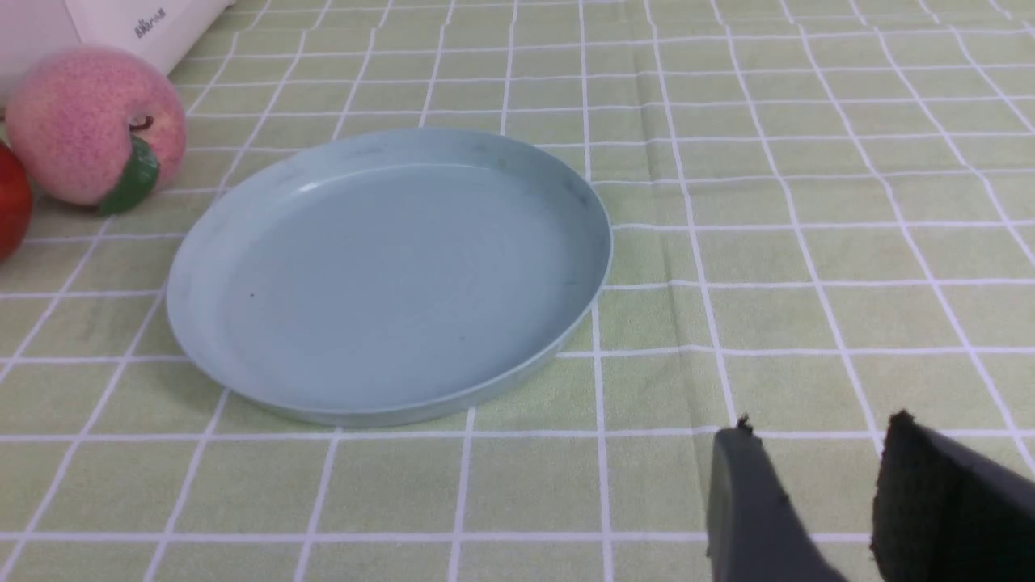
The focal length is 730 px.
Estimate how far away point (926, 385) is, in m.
0.274
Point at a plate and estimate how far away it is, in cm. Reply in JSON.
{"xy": [390, 272], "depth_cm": 33.1}
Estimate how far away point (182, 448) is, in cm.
26.9
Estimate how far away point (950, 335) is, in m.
0.292
